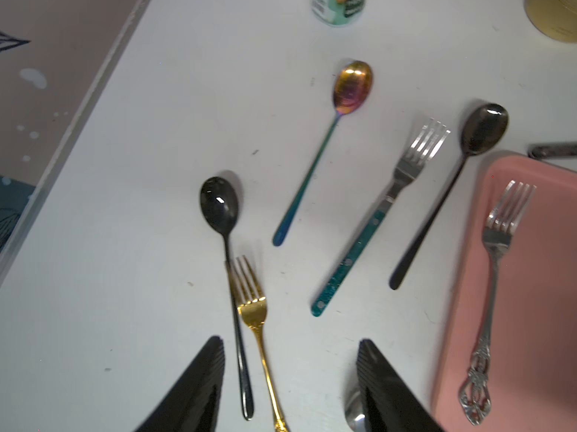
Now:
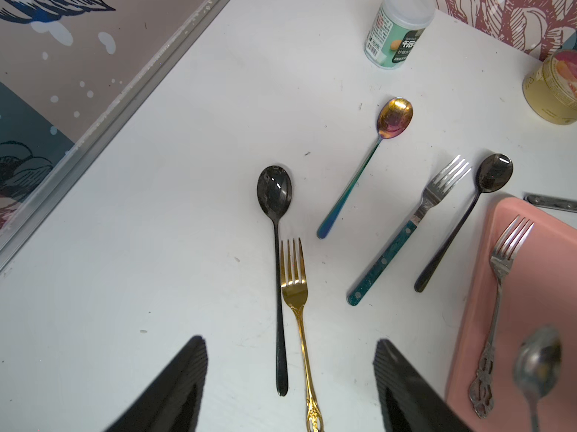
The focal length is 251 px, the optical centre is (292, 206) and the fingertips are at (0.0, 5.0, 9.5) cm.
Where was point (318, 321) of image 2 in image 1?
[281, 337]
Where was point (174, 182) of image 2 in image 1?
[119, 214]
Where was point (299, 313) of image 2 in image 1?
[258, 332]
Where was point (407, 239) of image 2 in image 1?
[375, 231]
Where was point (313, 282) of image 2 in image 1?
[273, 296]
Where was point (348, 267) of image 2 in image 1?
[310, 273]
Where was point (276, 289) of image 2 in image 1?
[233, 309]
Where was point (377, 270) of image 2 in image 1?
[341, 274]
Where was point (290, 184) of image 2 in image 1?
[234, 195]
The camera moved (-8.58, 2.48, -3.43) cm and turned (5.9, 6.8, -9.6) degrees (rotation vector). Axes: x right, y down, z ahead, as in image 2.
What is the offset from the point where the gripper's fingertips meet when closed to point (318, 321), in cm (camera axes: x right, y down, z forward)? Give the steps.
Same point in image 1: (281, 337)
Lens distortion: small
With the camera's turn undone = (281, 337) rotated by (-5.9, -6.8, 9.6) degrees = (223, 368)
Parallax in x = 223 - 318 = -95 px
Pixels from centre = 223 - 292 = -69 px
Depth = (focal length × move right - pixels from centre × move ahead) / parallax = (251 × (-8.58) - (-69) × (-3.43)) / (-95) = (-2153.58 - 236.67) / (-95) = -2390.25 / (-95) = 25.2 cm
Right of the camera ≈ 2.6 cm
Down from the camera ≈ 10.8 cm
From the fingertips = (right, down, depth) - fingertips = (2.6, 10.8, 25.2) - (0.0, 5.0, 9.5) = (2.6, 5.8, 15.7) cm
If I closed now, would that point be between the fingertips? no
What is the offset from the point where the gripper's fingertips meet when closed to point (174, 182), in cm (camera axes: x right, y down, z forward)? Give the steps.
Same point in image 1: (119, 214)
Lens distortion: small
With the camera's turn undone = (119, 214) rotated by (-5.9, -6.8, 9.6) degrees = (69, 207)
Parallax in x = 69 - 174 = -105 px
Pixels from centre = 69 - 292 = -223 px
Depth = (focal length × move right - pixels from centre × move ahead) / parallax = (251 × (-8.58) - (-223) × (-3.43)) / (-105) = (-2153.58 - 764.89) / (-105) = -2918.47 / (-105) = 27.8 cm
Right of the camera ≈ -13.1 cm
Down from the camera ≈ -2.5 cm
From the fingertips = (right, down, depth) - fingertips = (-13.1, -2.5, 27.8) - (0.0, 5.0, 9.5) = (-13.1, -7.5, 18.3) cm
If I closed now, would that point be between the fingertips? no
